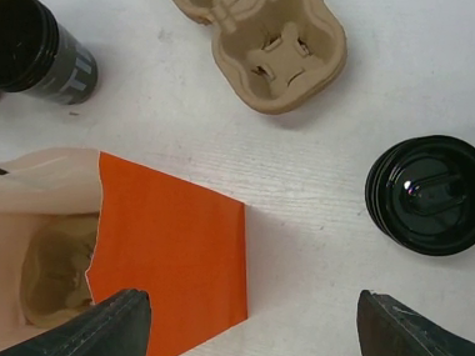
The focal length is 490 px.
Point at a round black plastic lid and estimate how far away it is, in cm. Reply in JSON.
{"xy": [433, 187], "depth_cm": 38.1}
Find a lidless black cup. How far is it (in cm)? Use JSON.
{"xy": [15, 46], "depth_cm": 44.2}
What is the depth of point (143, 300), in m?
0.135
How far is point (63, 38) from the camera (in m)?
0.444
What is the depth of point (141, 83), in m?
0.516
